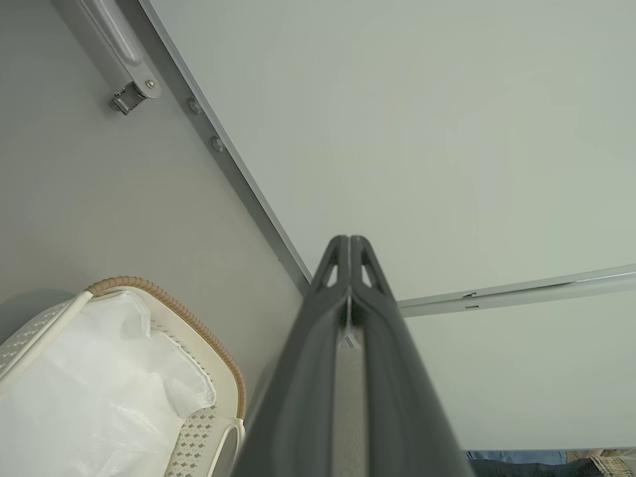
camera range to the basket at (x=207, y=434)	47.8 cm
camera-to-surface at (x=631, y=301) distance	72.2 cm
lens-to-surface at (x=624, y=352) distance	82.6 cm
